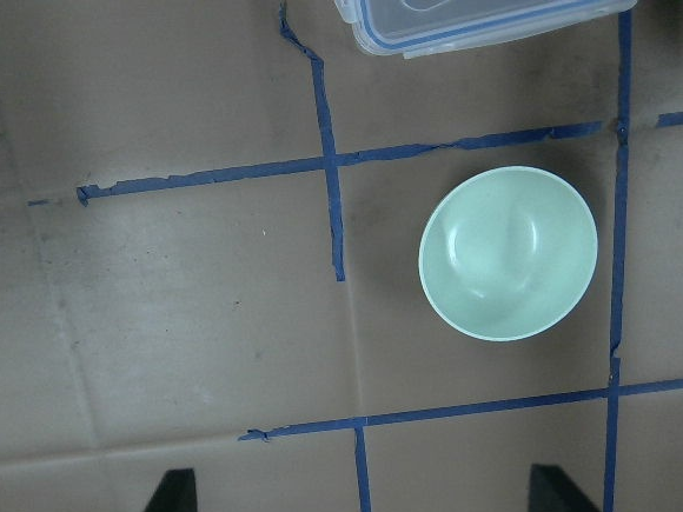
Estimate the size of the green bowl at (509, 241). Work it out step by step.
True size: about 13.2 cm
Opposite edges: (419, 253), (596, 253)
Size in pixels = 596 - 419 = 177 px
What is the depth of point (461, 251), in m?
0.46
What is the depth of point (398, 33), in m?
0.34
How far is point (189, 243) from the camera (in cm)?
45.5
